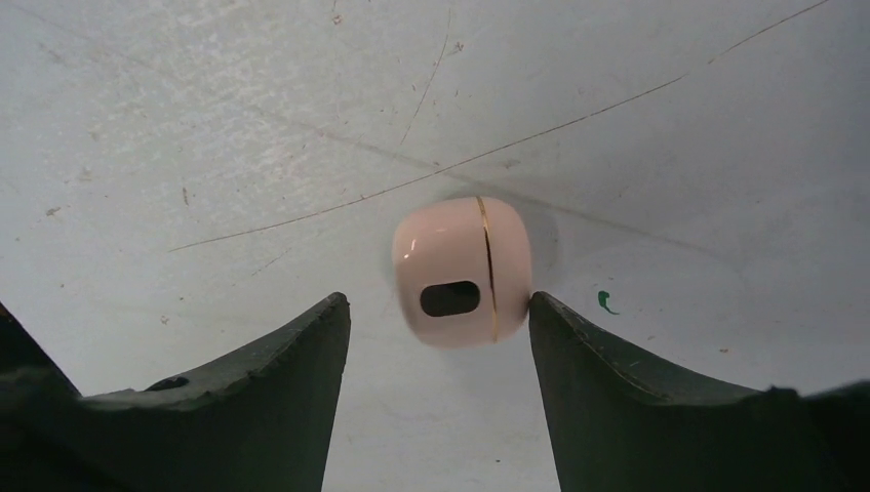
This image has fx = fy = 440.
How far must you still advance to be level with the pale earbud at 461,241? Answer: The pale earbud at 461,241 is 0.5 centimeters ahead.
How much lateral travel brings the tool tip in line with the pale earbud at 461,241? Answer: Maybe 0.8 centimeters right.
